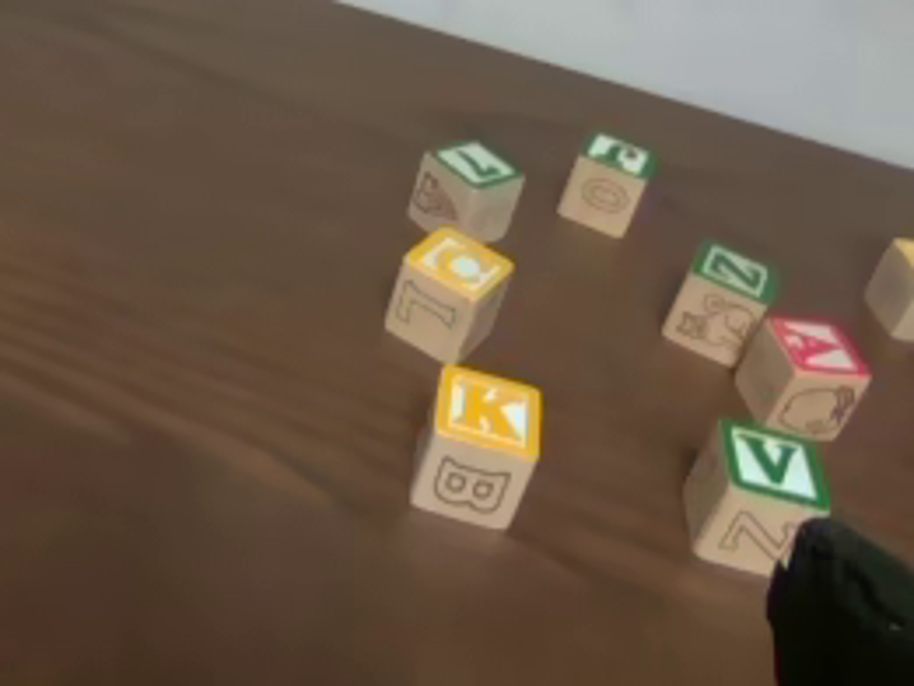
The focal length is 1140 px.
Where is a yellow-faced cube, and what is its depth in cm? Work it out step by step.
Pixel: (449, 285)
Opposite edges: (421, 347), (476, 238)
Size in pixels = sqrt((476 - 421)^2 + (347 - 238)^2) = 122 px
True size ≈ 4.2 cm
Distance from the camera = focal length * true size / size in pixels = 1140 * 4.2 / 122 = 39.2 cm
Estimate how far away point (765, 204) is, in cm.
53.6
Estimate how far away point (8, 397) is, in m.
0.329
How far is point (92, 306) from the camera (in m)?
0.370
